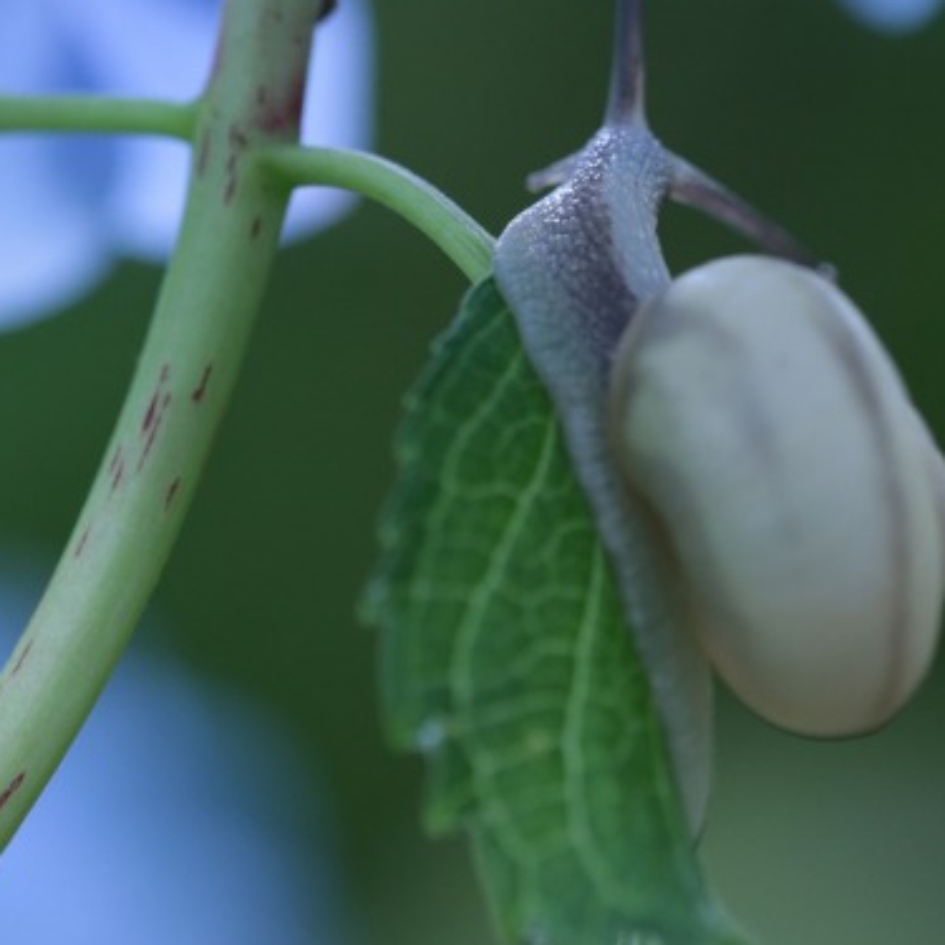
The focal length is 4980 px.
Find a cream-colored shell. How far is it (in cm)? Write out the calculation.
Location: (790, 492)
Edges: (704, 265), (875, 724)
Apparent size = sqrt((875 - 704)^2 + (724 - 265)^2) = 490 px
True size ≈ 2.1 cm
Depth = focal length * true size / apparent size = 4980 * 2.1 / 490 = 21.3 cm
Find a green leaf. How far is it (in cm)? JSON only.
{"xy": [543, 689], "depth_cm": 21.5}
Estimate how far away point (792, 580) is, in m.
0.215
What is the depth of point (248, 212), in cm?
22.6
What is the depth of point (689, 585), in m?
0.221
